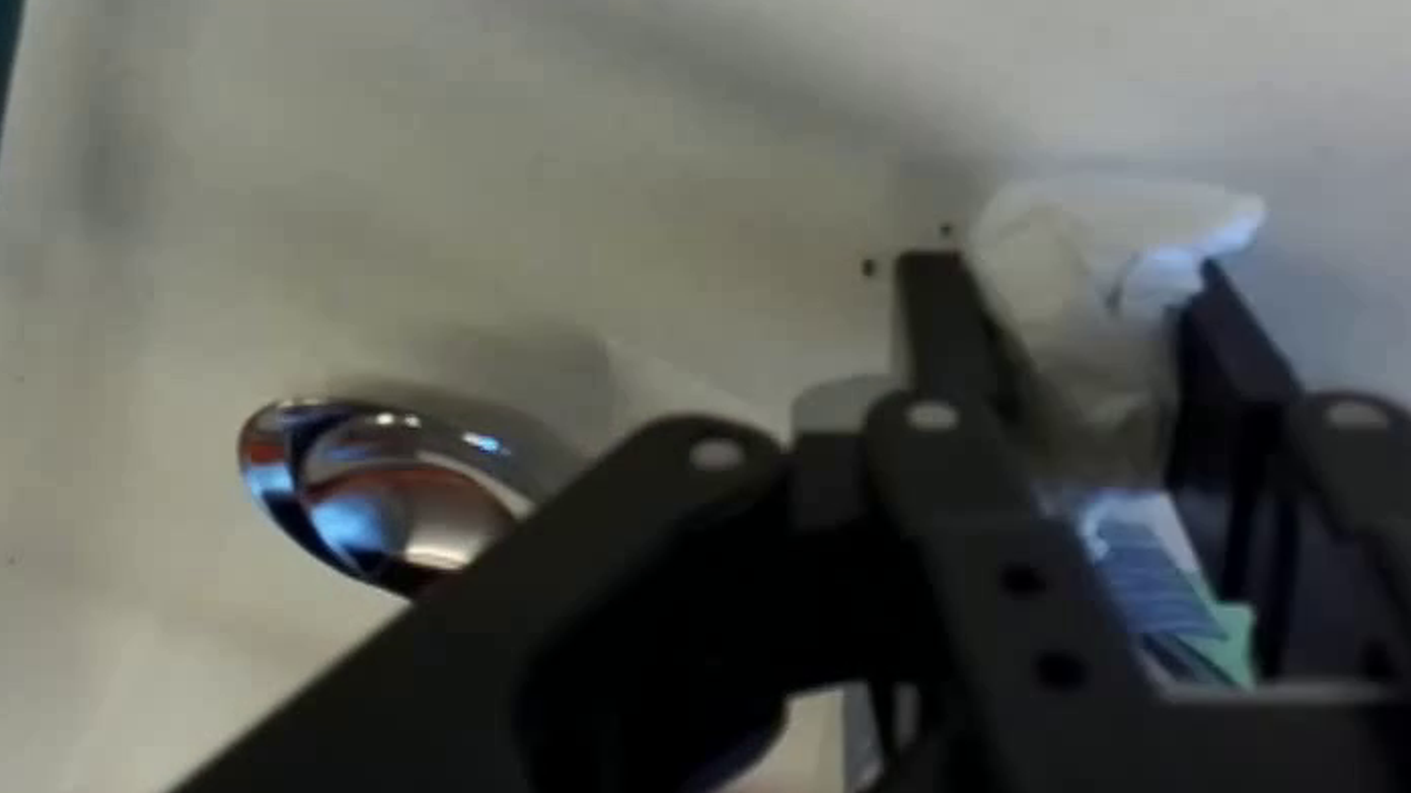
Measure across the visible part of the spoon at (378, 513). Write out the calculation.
Real size ~ 2.3 cm
Opposite edges: (359, 576), (412, 408)
Size in the image = sqrt((412 - 359)**2 + (576 - 408)**2) = 176 px
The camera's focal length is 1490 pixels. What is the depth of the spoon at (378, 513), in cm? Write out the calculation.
Distance from the camera = focal length * real size / size in the image = 1490 * 2.3 / 176 = 19.5 cm
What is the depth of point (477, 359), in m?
0.193
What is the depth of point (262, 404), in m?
0.198
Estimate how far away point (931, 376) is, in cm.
13.9
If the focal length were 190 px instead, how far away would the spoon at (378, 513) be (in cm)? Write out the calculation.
Distance from the camera = focal length * real size / size in the image = 190 * 2.3 / 176 = 2.5 cm
